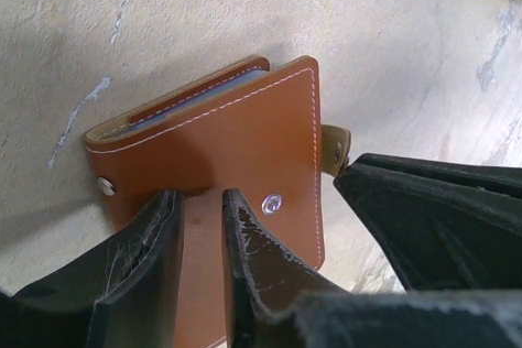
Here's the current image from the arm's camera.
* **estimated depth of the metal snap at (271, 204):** 18 centimeters
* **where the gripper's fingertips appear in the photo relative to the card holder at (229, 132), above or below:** below
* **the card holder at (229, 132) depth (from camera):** 15 centimeters
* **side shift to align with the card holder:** right 1 centimeter
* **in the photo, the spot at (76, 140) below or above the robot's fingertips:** above
